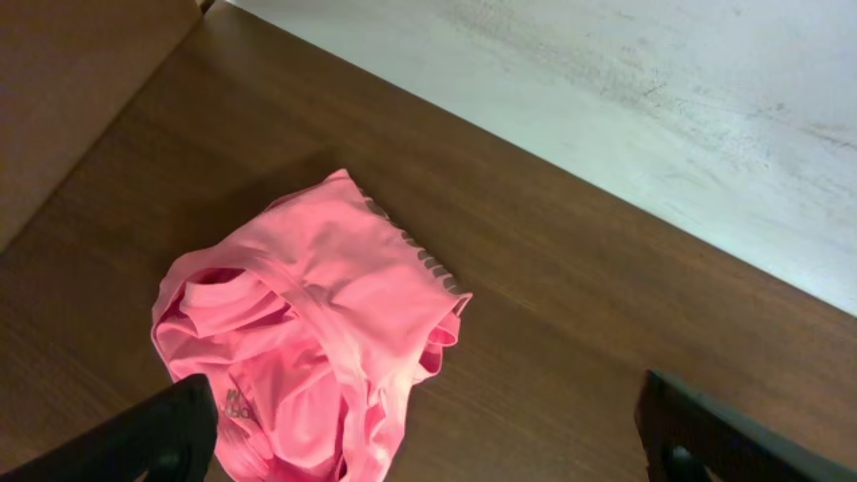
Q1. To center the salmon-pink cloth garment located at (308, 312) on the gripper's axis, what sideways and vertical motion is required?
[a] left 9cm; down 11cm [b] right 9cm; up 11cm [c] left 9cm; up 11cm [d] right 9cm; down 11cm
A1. a

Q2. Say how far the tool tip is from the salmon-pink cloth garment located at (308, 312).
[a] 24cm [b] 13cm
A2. a

